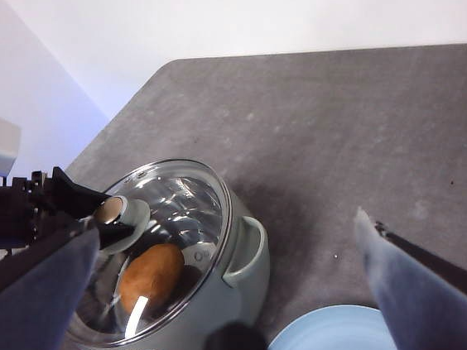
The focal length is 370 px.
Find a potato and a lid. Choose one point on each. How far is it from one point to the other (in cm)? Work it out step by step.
Potato: at (151, 276), depth ≈ 43.4 cm
Lid: at (185, 195), depth ≈ 49.9 cm
Offset across the image ≈ 9.3 cm
Depth offset = 49.9 - 43.4 = 6.5 cm
Total distance = sqrt(offset across the image^2 + depth offset^2) = sqrt(9.3^2 + 6.5^2) = 11.3 cm
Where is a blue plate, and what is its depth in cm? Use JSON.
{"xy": [336, 329], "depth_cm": 39.5}
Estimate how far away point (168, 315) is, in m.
0.349
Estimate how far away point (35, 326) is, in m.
0.092
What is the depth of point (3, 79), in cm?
132.2
